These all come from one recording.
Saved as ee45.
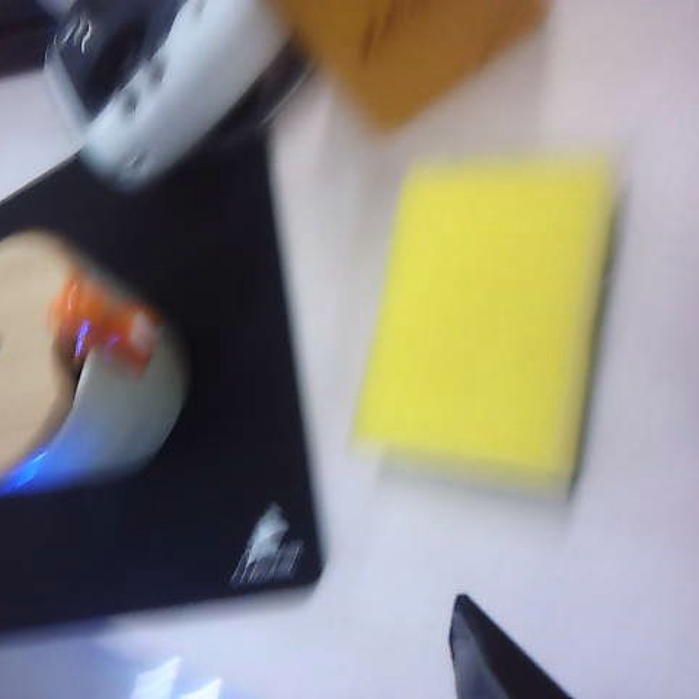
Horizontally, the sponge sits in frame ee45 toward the right.
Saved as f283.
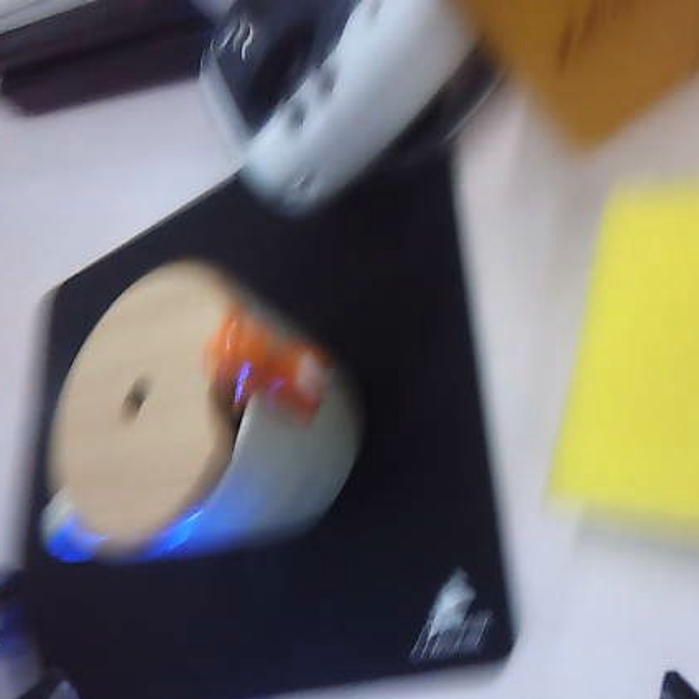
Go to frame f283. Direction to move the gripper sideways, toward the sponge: right.
